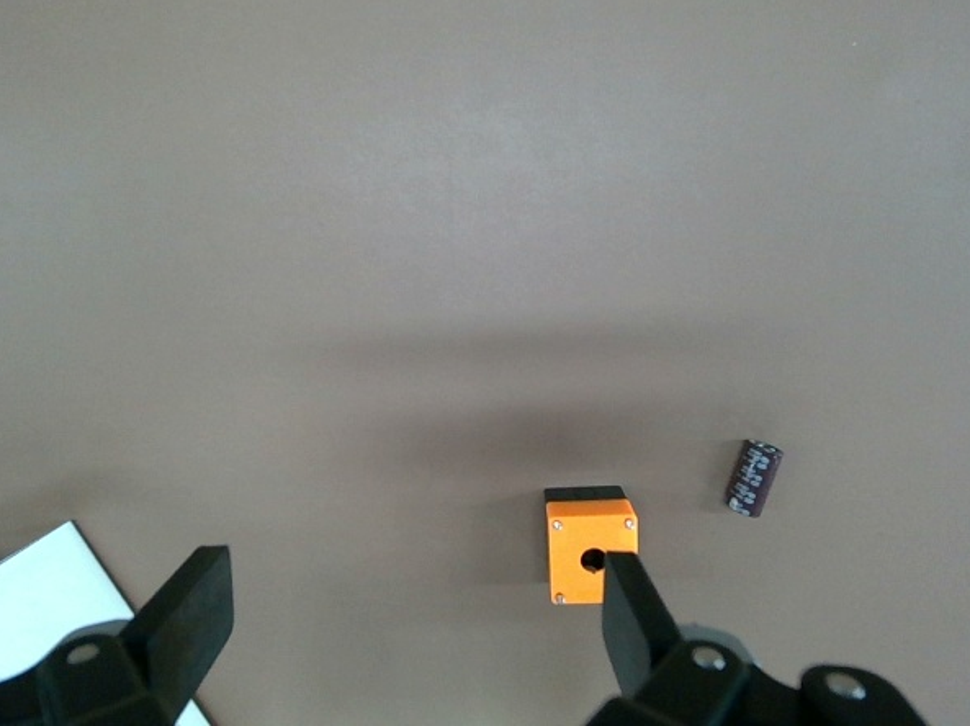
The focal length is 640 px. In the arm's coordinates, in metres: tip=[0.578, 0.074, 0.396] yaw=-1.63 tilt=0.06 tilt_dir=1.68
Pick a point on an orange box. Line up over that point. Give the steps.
Orange box: pixel (589, 520)
Spot straight below the gripper: (477, 346)
Offset right in the picture ≈ 0.092 m
Offset up in the picture ≈ -0.138 m
Picture right, in the arm's axes = (cos(yaw), sin(yaw)) = (cos(-1.63), sin(-1.63)) = (-0.059, -0.998)
Picture up, in the arm's axes = (-sin(yaw), cos(yaw)) = (0.998, -0.059)
Move = offset right * picture right + offset up * picture up = 0.092 * (-0.059, -0.998) + (-0.138) * (0.998, -0.059) = (-0.143, -0.084) m
Target = tip + move = (0.578, 0.074) + (-0.143, -0.084) = (0.435, -0.010) m
Length of the move = sqrt((-0.143)^2 + (-0.084)^2) = 0.166 m
Already lined up (within 0.02 m)? 0.166 >= 0.02, so no
